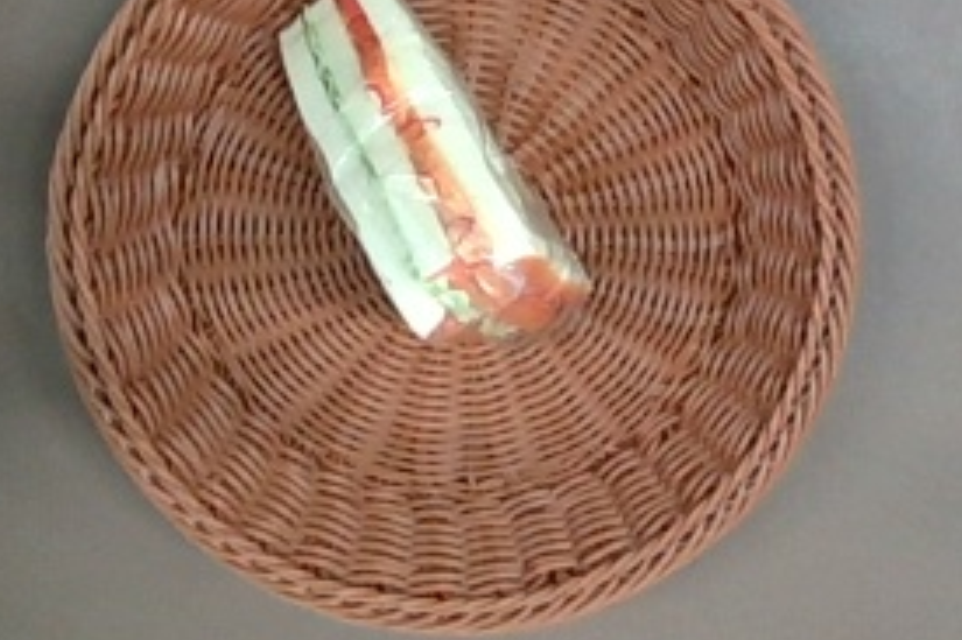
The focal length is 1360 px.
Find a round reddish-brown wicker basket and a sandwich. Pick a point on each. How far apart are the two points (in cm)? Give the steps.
Round reddish-brown wicker basket: pixel (711, 407), depth ~ 52.8 cm
Sandwich: pixel (425, 197), depth ~ 45.7 cm
Gap across the image ~ 13.3 cm
Depth gap = 52.8 - 45.7 = 7.1 cm
Straight-line distance = sqrt(gap across the image**2 + depth gap**2) = sqrt(13.3**2 + 7.1**2) = 15.1 cm
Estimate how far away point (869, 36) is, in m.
0.55
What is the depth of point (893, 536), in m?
0.57
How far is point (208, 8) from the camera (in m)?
0.50
